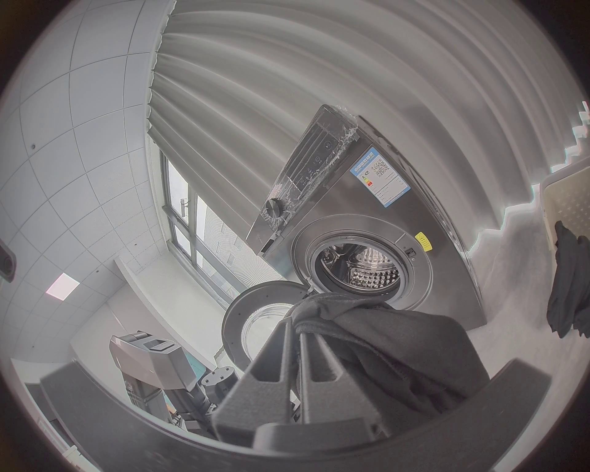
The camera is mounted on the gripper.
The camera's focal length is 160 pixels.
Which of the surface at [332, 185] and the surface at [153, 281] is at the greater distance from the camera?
the surface at [153, 281]
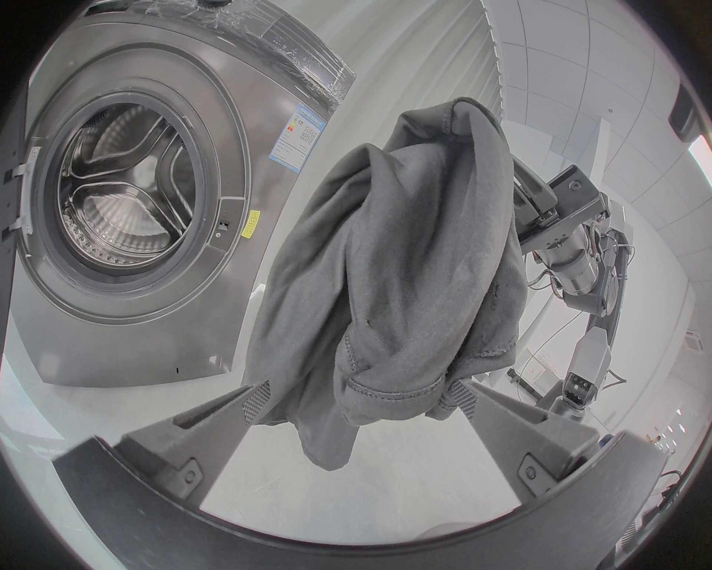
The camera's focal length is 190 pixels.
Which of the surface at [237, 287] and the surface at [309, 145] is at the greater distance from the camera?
the surface at [237, 287]
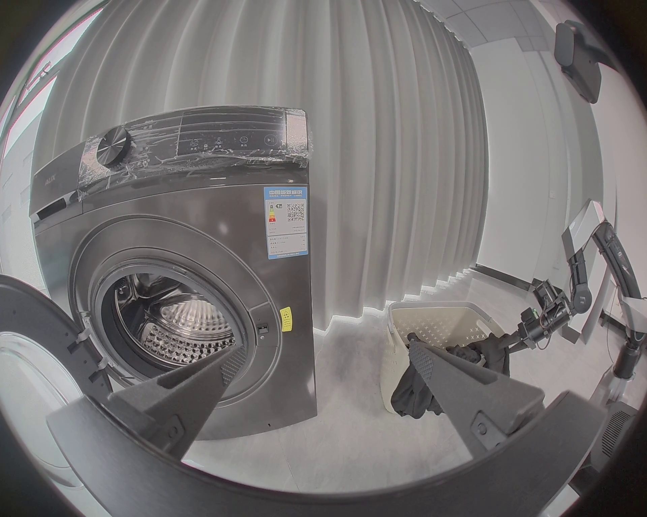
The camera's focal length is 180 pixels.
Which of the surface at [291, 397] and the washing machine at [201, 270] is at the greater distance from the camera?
the surface at [291, 397]
